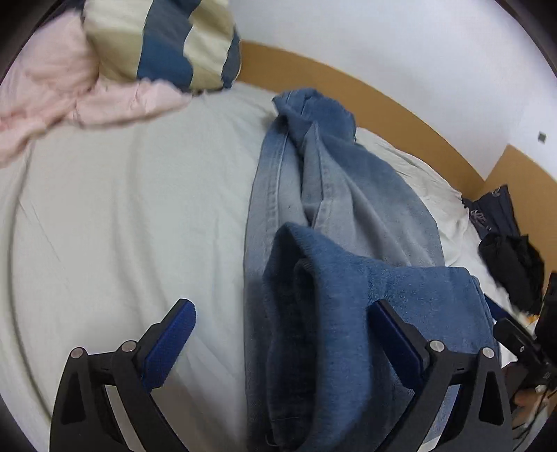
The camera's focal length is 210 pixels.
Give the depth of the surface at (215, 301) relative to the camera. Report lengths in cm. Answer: Roughly 12.8 centimeters from the viewpoint.
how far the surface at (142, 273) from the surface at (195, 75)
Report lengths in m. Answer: They're about 0.514 meters apart.
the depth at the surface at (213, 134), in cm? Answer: It's about 29.5 centimeters away.
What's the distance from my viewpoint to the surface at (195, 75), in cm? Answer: Roughly 38.3 centimeters.
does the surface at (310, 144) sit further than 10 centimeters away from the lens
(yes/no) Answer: yes
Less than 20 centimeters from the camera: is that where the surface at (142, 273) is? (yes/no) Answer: yes
